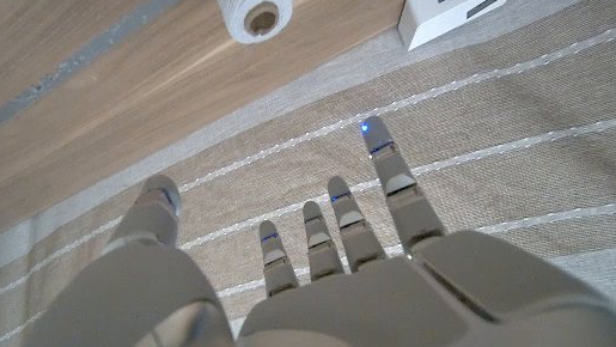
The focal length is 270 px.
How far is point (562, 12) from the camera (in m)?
0.378
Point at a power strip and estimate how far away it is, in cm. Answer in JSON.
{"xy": [443, 5], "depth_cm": 36.1}
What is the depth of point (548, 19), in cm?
38.4
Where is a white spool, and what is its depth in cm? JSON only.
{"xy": [256, 5], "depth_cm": 16.5}
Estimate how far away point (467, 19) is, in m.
0.400
